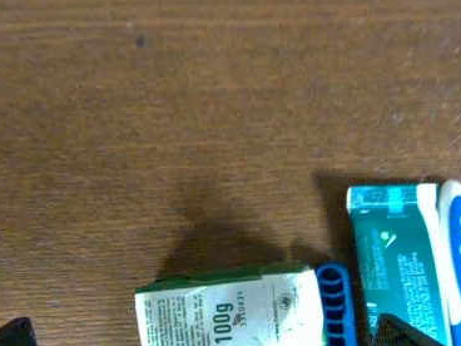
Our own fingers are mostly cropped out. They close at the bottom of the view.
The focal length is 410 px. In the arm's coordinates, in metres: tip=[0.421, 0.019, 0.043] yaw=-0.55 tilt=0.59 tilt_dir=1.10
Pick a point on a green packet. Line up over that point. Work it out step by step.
Green packet: pixel (229, 324)
Where the gripper would land: (208, 320)
Offset right in the image ≈ 0.006 m
Offset up in the image ≈ -0.001 m
Image right, in the arm's axes = (cos(yaw), sin(yaw)) = (cos(-0.55), sin(-0.55)) = (0.853, -0.523)
Image up, in the arm's axes = (-sin(yaw), cos(yaw)) = (0.523, 0.853)
Move = offset right × image right + offset up × image up = 0.006 × (0.853, -0.523) + (-0.001) × (0.523, 0.853) = (0.005, -0.004) m
Goal = tip + move = (0.421, 0.019) + (0.005, -0.004) = (0.426, 0.015) m
Distance to move = √(0.005² + (-0.004)²) = 0.006 m
Lined up before moving (within 0.02 m)? 0.006 < 0.02, so yes
